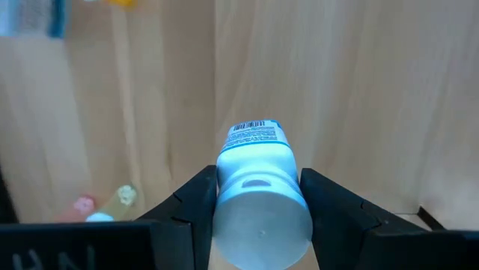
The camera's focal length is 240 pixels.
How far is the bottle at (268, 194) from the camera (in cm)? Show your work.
Actual size ~ 3.1 cm
Opposite edges: (218, 194), (301, 194)
Size in the image = 301 - 218 = 83 px
Distance from the camera = focal length * actual size / size in the image = 240 * 3.1 / 83 = 9.0 cm
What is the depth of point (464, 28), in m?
0.18
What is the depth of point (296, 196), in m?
0.09
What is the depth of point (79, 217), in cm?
28.2
